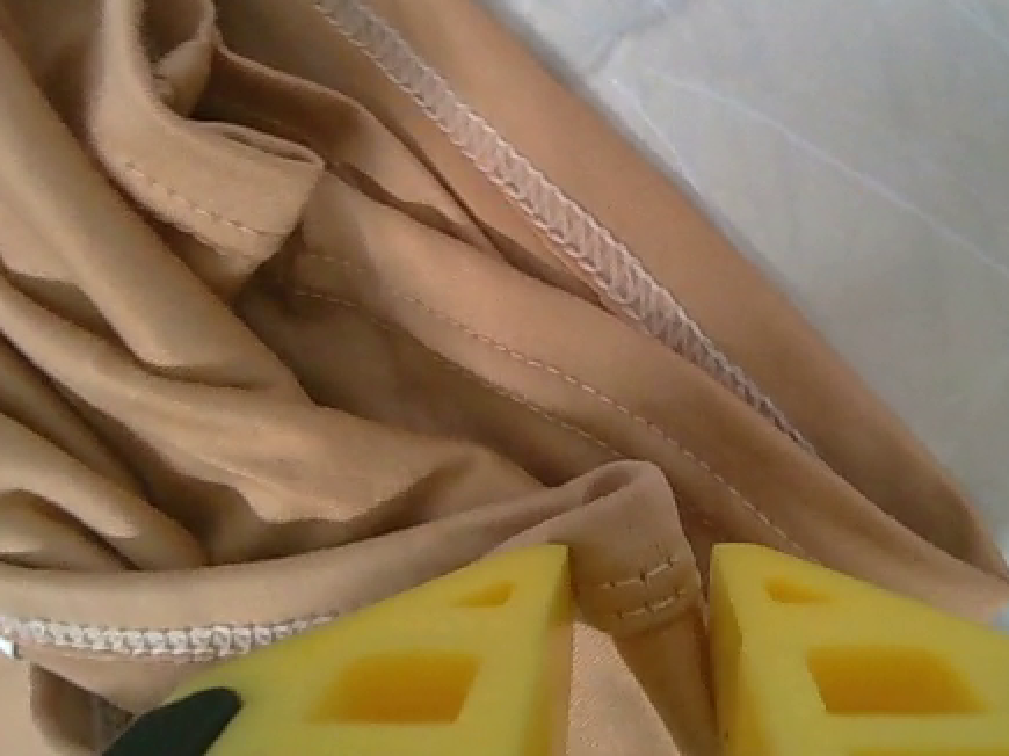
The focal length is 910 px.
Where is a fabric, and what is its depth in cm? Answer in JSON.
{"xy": [298, 309], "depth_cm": 12.2}
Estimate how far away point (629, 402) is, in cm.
11.2
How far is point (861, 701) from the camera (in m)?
0.072
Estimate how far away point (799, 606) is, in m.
0.075
